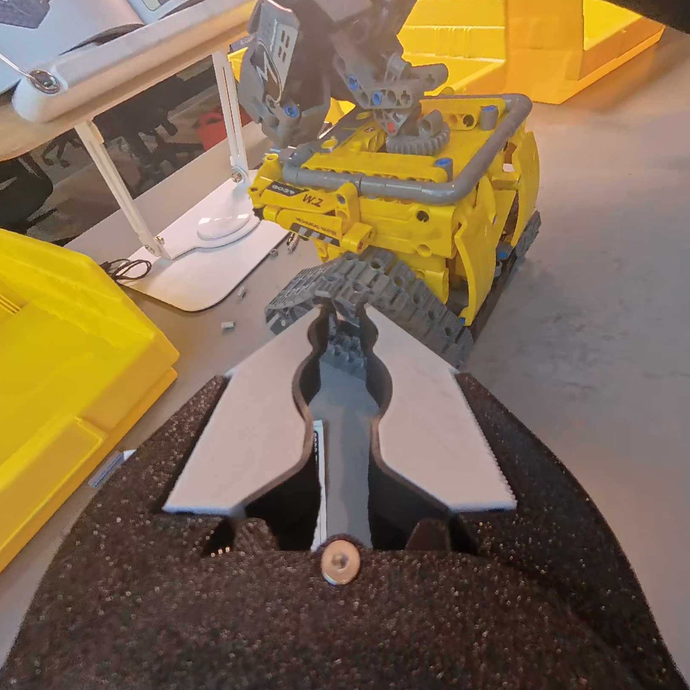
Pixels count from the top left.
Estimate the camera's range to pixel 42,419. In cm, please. Approximately 26.3 cm.
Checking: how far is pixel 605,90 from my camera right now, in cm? Approximately 37.5 cm.
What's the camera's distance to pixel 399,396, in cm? Approximately 8.9 cm.
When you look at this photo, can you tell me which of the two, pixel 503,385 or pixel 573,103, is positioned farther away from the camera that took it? Pixel 573,103.
